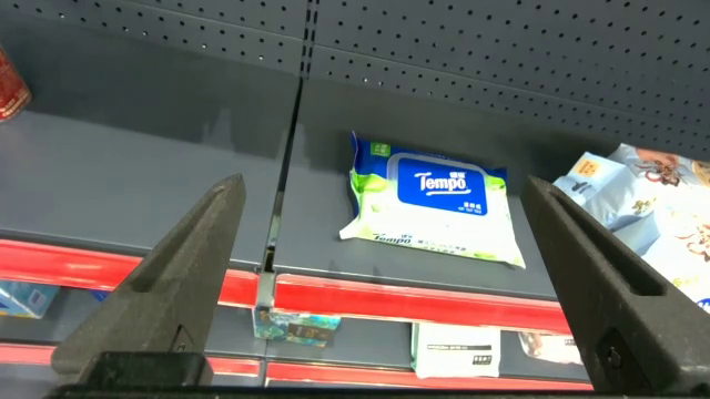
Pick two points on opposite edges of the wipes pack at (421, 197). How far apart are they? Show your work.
True span ≈ 17.3 cm
Opposite edges: (351, 186), (508, 211)
Span in the image = √((508 − 351)² + (211 − 186)²) = 159 px
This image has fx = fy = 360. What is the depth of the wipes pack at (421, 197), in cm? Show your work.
Depth = focal length × true span / span in the image = 360 × 17.3 / 159 = 39.2 cm
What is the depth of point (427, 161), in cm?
39.8
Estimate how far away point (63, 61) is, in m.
0.431
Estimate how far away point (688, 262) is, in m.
0.358
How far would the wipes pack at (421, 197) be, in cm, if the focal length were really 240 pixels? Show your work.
Depth = focal length × true span / span in the image = 240 × 17.3 / 159 = 26.1 cm
